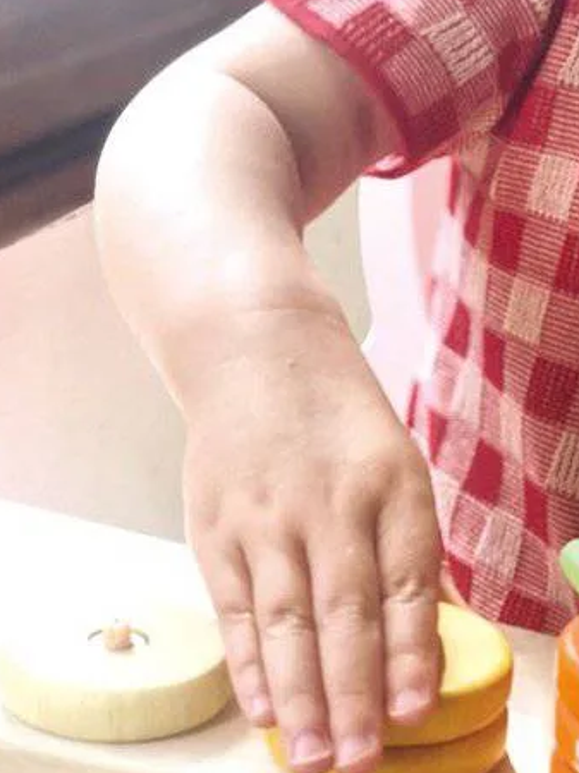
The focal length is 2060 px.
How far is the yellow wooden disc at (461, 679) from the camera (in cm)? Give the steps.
Opposite edges: (462, 605), (405, 748)
Real span ≈ 4.1 cm
Apparent span = √((462 - 405)² + (748 - 605)²) = 154 px
Depth = focal length · real span / apparent span = 2060 · 4.1 / 154 = 54.8 cm
